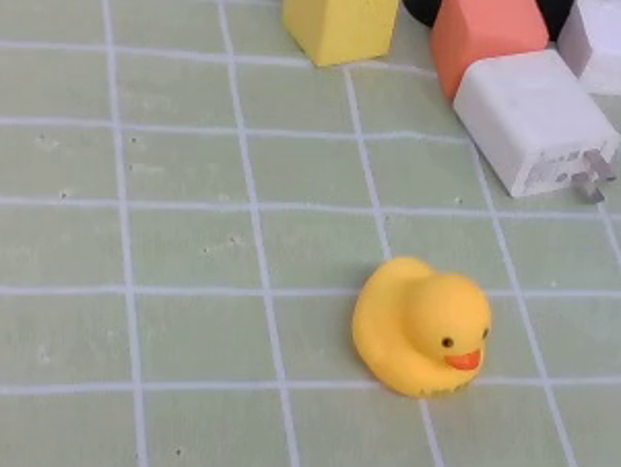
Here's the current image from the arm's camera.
Operator: Work out how far the small white cube at column 609, row 42 is from the camera's viewpoint.
1: 0.538 meters
2: 0.302 meters
Robot: 1
Operator: farther from camera: the yellow cube at column 339, row 1 or point column 403, row 273?
1: the yellow cube at column 339, row 1
2: point column 403, row 273
Robot: 1
Operator: For point column 143, row 366 and the orange cube at column 487, row 29, which is farther from the camera?
1: point column 143, row 366
2: the orange cube at column 487, row 29
Robot: 2
Operator: 1 meter: is the white charger block at column 533, row 122 farther than that from the camera?
1: No
2: Yes
Robot: 1
Operator: I need to know if the yellow rubber duck at column 419, row 329 is closer than 0.2 meters to the camera.
1: Yes
2: No
Robot: 2
Operator: For this image, is the camera closer to point column 324, row 224 or not, when compared with point column 267, row 17?
1: No
2: Yes
Robot: 2
Operator: What's the depth of point column 192, row 385 in this frame?
1: 0.223 meters
2: 0.122 meters
3: 0.407 meters
4: 0.067 meters
Robot: 3
